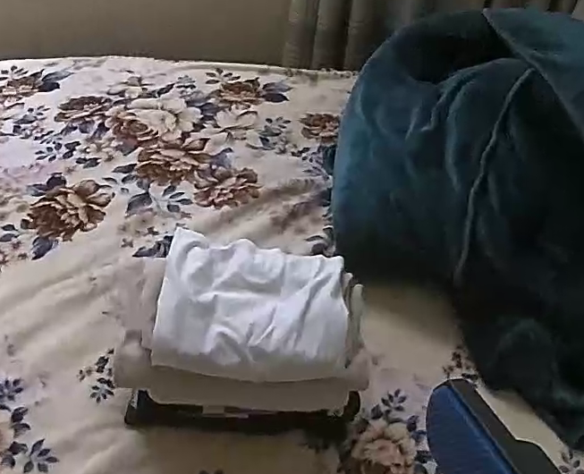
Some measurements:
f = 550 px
Input: Where along the depth axis is the spot at pixel (509,91), counting from the camera? I need it in mm.
Output: 795 millimetres
Input: Where in the image do you see a folded white garment, and how far from the camera (in mm)?
Output: (251,313), 569 millimetres
Input: Give a pixel on the bed, and its distance along the optical axis in mm.
Output: (19,259), 743 millimetres
Input: Work out how far the spot at pixel (138,359) is from the camera's viewpoint. I need it in mm.
Output: 558 millimetres
